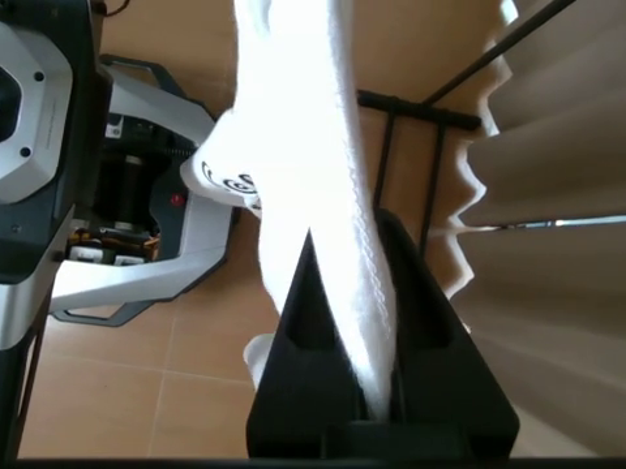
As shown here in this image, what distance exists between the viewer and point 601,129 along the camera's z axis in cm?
79.9

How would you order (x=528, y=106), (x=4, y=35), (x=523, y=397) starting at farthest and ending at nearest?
(x=528, y=106) > (x=523, y=397) > (x=4, y=35)

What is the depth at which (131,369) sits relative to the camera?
1.159 metres

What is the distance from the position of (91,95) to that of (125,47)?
920mm

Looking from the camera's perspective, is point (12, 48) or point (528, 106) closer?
point (12, 48)

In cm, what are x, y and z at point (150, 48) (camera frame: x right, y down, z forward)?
(-45.0, -51.5, 116.6)

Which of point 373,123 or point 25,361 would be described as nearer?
point 25,361

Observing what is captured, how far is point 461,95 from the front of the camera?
1294mm

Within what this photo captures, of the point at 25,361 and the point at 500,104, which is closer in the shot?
the point at 25,361

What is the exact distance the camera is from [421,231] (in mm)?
1278

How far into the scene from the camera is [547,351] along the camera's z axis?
33.78 inches

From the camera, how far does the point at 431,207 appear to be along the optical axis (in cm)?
128.0

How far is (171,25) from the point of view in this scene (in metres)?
1.172

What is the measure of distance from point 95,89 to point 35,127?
0.263ft

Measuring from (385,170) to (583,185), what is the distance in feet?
1.796

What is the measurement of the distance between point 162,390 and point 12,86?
101.3cm

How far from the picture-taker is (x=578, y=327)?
2.383 feet

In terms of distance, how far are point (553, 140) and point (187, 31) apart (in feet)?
3.251

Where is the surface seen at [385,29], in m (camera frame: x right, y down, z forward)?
(0.218, -0.623, 1.265)

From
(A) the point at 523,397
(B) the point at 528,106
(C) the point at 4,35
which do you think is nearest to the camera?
(C) the point at 4,35

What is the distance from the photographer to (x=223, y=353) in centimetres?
118.9

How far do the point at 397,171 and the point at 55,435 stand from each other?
121.1cm

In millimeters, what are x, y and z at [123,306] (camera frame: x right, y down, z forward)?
(-425, 162, 946)
